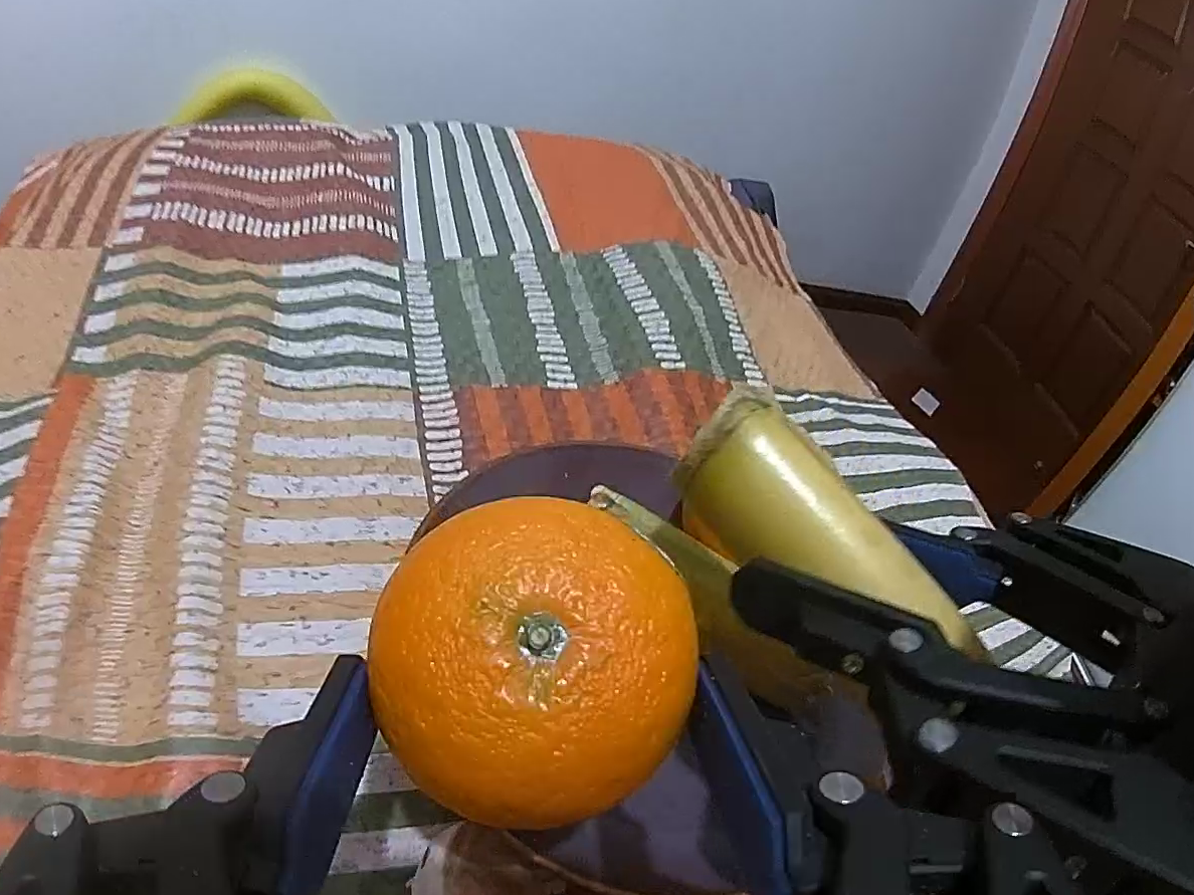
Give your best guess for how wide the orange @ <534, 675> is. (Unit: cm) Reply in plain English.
The orange @ <534, 675> is roughly 5.8 centimetres across.
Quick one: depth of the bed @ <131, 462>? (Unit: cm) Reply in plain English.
As far as I can tell, the bed @ <131, 462> is 22.2 centimetres from the camera.
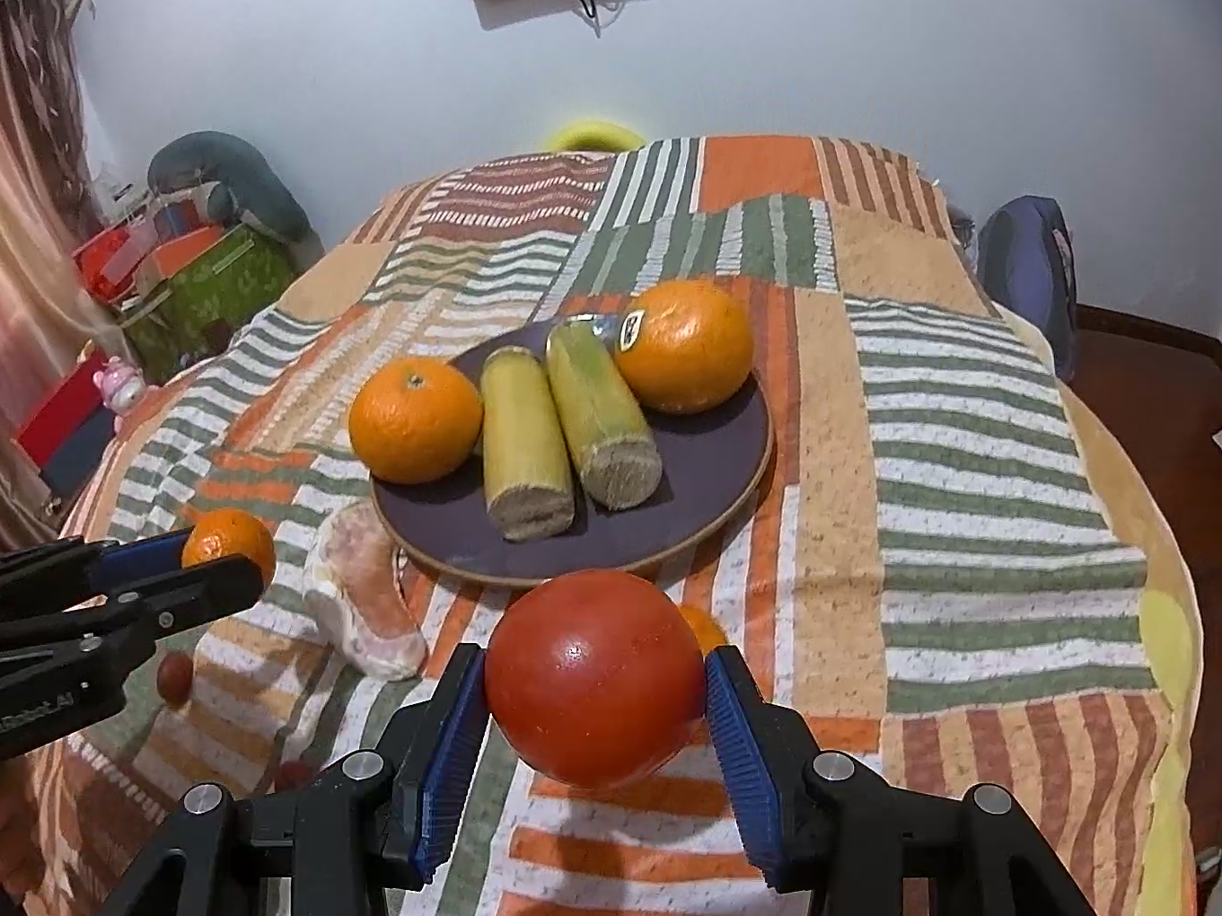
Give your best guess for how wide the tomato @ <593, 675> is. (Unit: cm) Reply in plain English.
The tomato @ <593, 675> is roughly 4.5 centimetres across.
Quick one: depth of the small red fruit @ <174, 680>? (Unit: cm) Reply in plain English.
As far as I can tell, the small red fruit @ <174, 680> is 20.4 centimetres from the camera.
